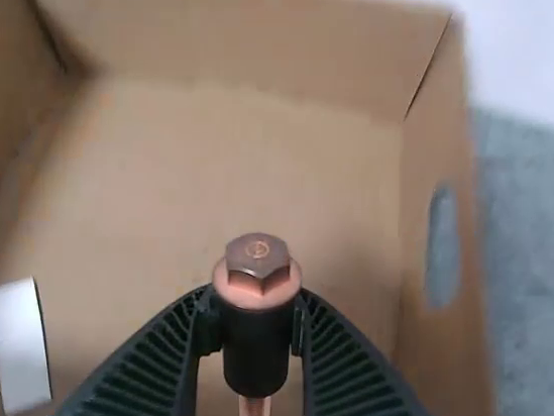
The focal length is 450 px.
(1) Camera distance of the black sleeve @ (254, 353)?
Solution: Approximately 0.120 m.
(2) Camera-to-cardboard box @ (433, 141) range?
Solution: Approximately 0.197 m.
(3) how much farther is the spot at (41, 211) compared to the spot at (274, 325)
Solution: Approximately 0.096 m.
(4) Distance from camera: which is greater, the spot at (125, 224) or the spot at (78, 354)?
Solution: The spot at (125, 224).
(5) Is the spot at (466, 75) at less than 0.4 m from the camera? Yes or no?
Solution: Yes.
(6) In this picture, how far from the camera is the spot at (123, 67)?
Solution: Approximately 0.233 m.
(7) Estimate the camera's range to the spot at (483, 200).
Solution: Approximately 0.233 m.
